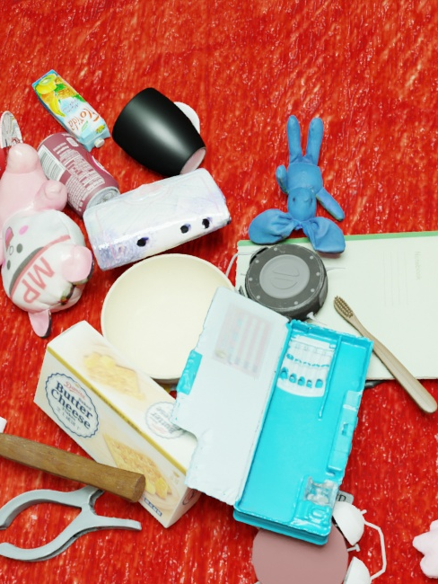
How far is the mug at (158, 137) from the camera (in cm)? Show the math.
Edge pixels: (124, 106), (198, 167)
Actual size ≈ 12.0 cm
Size in the image = sqrt((198 - 124)^2 + (167 - 106)^2) = 96 px
Focal length ≈ 820 px
Depth = focal length * actual size / size in the image = 820 * 12.0 / 96 = 102.5 cm
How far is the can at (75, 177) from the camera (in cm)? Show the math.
Edge pixels: (46, 137), (100, 203)
Actual size ≈ 10.7 cm
Size in the image = sqrt((100 - 46)^2 + (203 - 137)^2) = 85 px
Depth = focal length * actual size / size in the image = 820 * 10.7 / 85 = 103.2 cm
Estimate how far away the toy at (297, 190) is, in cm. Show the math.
Edge pixels: (318, 117), (318, 252)
Actual size ≈ 15.8 cm
Size in the image = 252 - 117 = 135 px
Depth = focal length * actual size / size in the image = 820 * 15.8 / 135 = 96.0 cm
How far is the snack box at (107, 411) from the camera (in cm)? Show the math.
Edge pixels: (47, 347), (201, 494)
Actual size ≈ 22.2 cm
Size in the image = sqrt((201 - 47)^2 + (494 - 347)^2) = 213 px
Depth = focal length * actual size / size in the image = 820 * 22.2 / 213 = 85.5 cm
